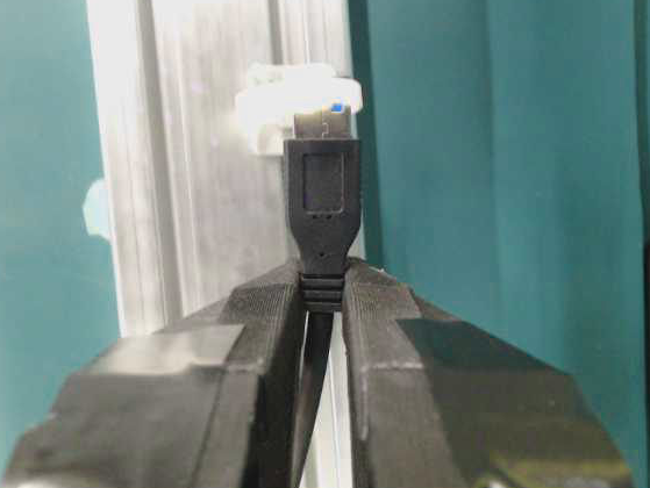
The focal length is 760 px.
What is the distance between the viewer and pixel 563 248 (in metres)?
0.22

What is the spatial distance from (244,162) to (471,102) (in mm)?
67

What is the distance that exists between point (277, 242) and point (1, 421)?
88 mm

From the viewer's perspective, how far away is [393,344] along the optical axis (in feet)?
0.31

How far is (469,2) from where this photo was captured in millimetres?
213

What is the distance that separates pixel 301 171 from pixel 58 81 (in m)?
0.09

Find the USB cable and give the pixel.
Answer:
[320,210]

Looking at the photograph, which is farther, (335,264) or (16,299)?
(16,299)

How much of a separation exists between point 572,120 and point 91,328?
14.7 cm

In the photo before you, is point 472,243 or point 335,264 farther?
point 472,243

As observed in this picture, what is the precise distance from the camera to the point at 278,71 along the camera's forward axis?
0.645 ft

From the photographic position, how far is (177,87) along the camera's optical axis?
0.20 meters

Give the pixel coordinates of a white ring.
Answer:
(294, 100)

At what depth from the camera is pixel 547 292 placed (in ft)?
0.72

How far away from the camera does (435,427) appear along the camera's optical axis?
7.2 centimetres

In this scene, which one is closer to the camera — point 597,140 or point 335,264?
point 335,264

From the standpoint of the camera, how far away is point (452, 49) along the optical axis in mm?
213

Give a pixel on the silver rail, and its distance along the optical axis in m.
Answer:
(188, 141), 0.197 m

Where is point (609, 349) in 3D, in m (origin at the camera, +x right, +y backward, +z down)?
(0.085, -0.224, 0.031)

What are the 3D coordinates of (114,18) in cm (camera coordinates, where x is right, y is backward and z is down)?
(-5.3, -19.3, -5.7)
